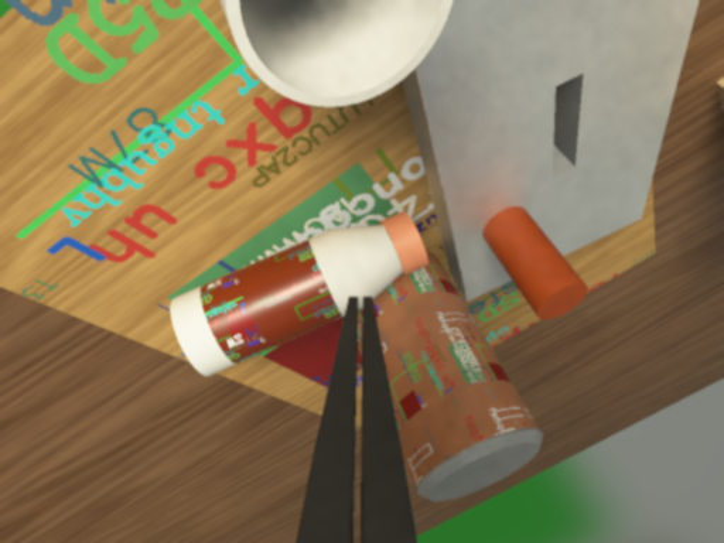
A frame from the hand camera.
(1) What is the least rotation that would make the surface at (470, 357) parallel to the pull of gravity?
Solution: Roughly 0°.
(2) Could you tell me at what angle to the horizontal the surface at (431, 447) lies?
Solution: Roughly 90°.
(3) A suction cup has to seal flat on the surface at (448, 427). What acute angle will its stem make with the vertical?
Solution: Roughly 90°.
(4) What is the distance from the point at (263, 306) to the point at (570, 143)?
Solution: Roughly 0.17 meters.
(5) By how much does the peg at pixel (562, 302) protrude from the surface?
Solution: Roughly 0.05 meters.
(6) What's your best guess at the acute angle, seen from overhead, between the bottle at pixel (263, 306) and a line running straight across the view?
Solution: Roughly 14°.
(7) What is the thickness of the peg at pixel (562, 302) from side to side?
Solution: Roughly 0.03 meters.
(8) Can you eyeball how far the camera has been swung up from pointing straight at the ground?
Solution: Roughly 53°.
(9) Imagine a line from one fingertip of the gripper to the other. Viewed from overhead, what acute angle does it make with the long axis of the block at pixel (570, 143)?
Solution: Roughly 73°.
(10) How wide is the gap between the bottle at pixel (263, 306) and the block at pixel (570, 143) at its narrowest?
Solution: Roughly 0.02 meters.
